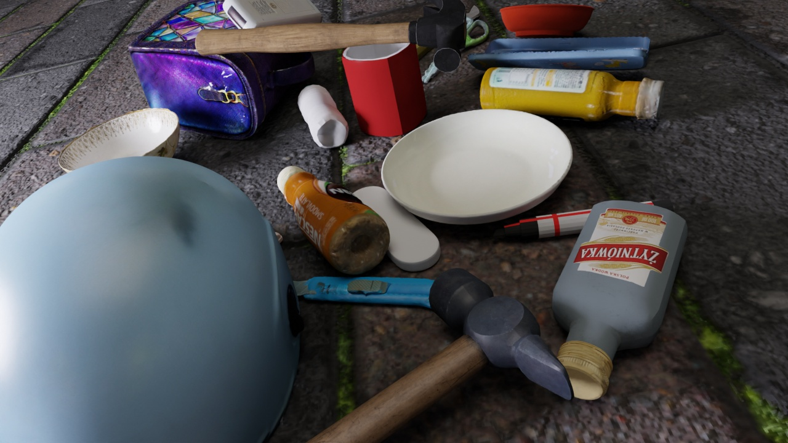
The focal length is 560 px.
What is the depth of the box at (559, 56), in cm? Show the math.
Opposite edges: (470, 54), (648, 54)
Physical size across the line of sight ~ 22.4 cm
Size in pixels = 648 - 470 = 178 px
Depth = focal length * physical size / size in pixels = 560 * 22.4 / 178 = 70.5 cm
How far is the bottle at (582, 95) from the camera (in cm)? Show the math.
Opposite edges: (479, 91), (660, 99)
Physical size across the line of sight ~ 19.6 cm
Size in pixels = sqrt((660 - 479)**2 + (99 - 91)**2) = 181 px
Depth = focal length * physical size / size in pixels = 560 * 19.6 / 181 = 60.6 cm
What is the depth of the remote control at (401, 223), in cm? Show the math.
Opposite edges: (355, 191), (431, 266)
Physical size across the line of sight ~ 10.1 cm
Size in pixels = sqrt((431 - 355)**2 + (266 - 191)**2) = 107 px
Depth = focal length * physical size / size in pixels = 560 * 10.1 / 107 = 52.9 cm
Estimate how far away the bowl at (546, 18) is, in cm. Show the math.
Opposite edges: (500, 14), (592, 14)
Physical size across the line of sight ~ 12.4 cm
Size in pixels = 592 - 500 = 92 px
Depth = focal length * physical size / size in pixels = 560 * 12.4 / 92 = 75.5 cm
